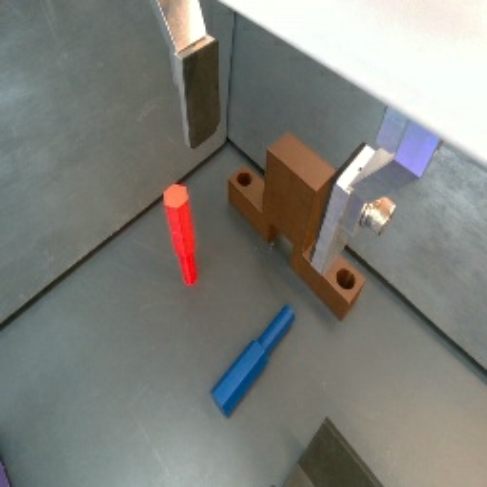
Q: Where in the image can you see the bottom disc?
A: Not in view.
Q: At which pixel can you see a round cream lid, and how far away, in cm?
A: No round cream lid in view.
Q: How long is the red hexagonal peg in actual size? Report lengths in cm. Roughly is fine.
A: 10 cm.
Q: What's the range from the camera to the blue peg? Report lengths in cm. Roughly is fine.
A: 27 cm.
